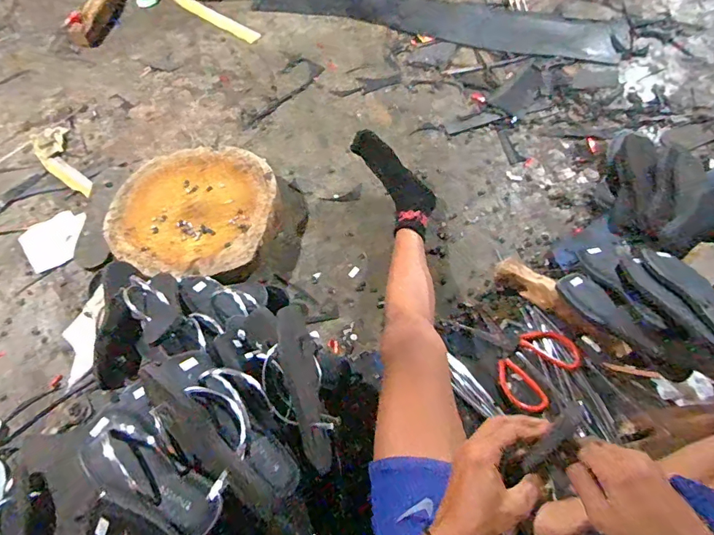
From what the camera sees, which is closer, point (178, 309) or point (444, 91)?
point (178, 309)

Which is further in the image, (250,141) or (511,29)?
(511,29)

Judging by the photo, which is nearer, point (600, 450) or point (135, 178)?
point (600, 450)

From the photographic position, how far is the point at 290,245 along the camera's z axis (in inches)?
36.72

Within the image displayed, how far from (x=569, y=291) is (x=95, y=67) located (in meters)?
1.40

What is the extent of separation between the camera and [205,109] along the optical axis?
46.22 inches

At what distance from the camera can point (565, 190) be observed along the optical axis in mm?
1001

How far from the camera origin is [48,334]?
907 mm

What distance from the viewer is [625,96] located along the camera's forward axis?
1128 millimetres

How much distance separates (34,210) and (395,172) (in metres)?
0.89

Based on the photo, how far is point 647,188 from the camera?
93.6cm

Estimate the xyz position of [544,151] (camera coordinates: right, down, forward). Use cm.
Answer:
(45.1, -28.0, 106.3)

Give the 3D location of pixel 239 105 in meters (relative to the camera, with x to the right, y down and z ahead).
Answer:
(-0.312, -0.429, 1.166)

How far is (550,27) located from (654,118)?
0.38m

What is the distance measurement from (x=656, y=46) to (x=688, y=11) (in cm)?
19.0

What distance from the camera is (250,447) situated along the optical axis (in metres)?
0.56

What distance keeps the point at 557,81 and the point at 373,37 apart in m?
0.52

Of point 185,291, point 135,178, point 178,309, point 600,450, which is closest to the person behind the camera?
point 600,450

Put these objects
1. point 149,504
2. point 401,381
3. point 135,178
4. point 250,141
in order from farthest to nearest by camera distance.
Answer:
point 250,141 → point 135,178 → point 401,381 → point 149,504

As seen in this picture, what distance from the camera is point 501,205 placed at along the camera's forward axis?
976 mm

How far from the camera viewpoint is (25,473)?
0.76 m

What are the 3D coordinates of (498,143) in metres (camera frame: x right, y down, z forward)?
(0.346, -0.305, 1.081)

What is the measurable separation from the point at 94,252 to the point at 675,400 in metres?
1.18
